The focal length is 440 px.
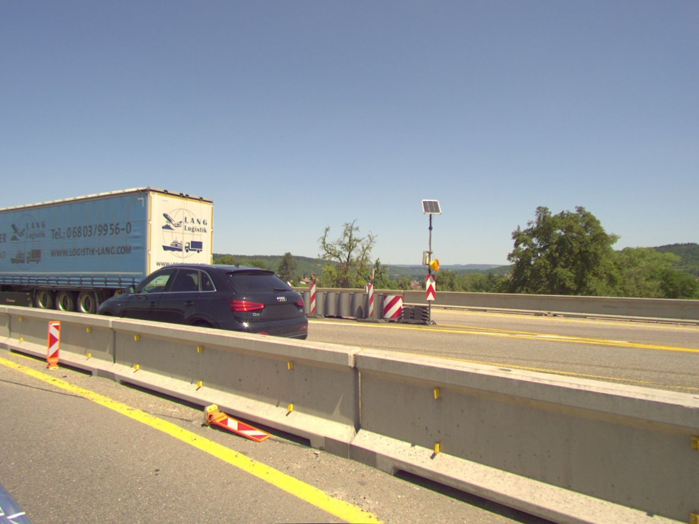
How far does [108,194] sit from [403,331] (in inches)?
391

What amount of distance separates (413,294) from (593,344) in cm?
1309

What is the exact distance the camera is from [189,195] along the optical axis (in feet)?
43.5

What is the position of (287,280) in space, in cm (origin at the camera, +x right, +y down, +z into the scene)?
(-94, 26, 653)

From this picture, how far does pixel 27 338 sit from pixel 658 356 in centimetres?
1120

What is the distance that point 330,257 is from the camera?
55.5 m

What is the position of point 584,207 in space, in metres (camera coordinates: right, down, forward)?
(27.86, -6.26, 53.30)

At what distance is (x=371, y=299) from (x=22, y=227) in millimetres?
13334

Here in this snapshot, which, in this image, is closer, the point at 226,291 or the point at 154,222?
the point at 226,291

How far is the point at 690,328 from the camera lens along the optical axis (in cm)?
1347

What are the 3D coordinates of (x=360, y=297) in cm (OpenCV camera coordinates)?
(32, 108, 1374)

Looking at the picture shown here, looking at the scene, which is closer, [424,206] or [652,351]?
[652,351]

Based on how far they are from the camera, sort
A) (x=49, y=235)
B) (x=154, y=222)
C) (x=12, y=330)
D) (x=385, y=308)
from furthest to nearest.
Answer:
(x=49, y=235) → (x=385, y=308) → (x=154, y=222) → (x=12, y=330)

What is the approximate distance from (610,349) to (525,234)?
4706 cm

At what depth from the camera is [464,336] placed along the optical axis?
34.5ft

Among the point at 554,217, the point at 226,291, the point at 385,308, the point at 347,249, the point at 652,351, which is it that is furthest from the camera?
the point at 347,249

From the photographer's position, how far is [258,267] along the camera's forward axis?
6.34m

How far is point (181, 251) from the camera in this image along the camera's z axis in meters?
12.9

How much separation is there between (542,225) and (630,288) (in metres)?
11.5

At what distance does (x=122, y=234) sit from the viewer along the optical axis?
12.9 metres

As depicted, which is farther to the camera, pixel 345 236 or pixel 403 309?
pixel 345 236

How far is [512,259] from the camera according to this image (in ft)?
200

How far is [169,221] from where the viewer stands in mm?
12586
